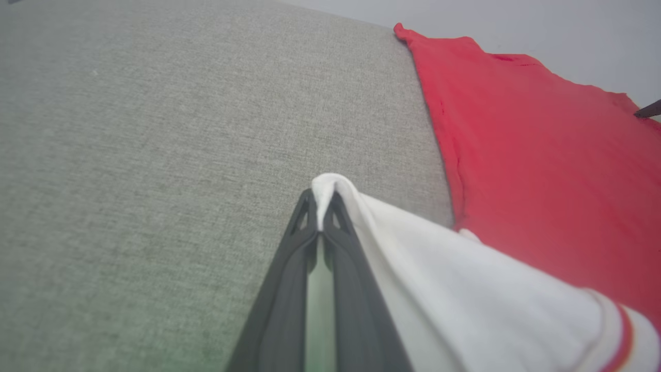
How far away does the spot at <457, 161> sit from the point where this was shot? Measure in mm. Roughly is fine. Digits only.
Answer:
155
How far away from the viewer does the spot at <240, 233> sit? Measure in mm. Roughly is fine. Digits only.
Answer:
109
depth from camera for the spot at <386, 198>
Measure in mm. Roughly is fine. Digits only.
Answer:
132
